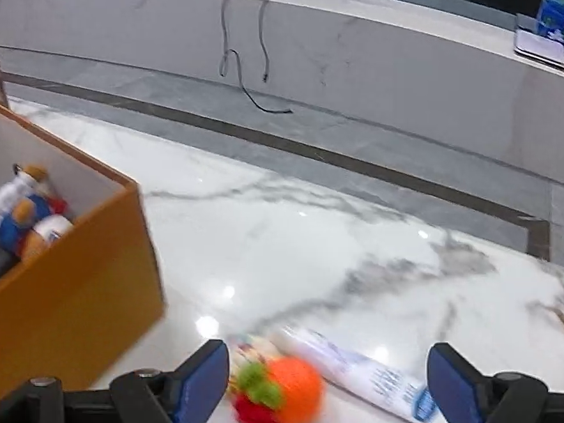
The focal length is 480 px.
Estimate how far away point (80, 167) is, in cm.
27.6
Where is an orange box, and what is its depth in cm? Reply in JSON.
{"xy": [70, 293], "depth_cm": 22.9}
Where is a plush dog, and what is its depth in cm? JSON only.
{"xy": [19, 216], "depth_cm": 26.5}
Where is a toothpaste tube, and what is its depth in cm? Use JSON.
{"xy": [377, 379], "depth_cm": 29.0}
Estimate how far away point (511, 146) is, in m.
1.215
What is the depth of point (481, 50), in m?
1.089
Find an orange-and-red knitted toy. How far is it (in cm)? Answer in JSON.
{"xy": [284, 399], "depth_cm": 25.1}
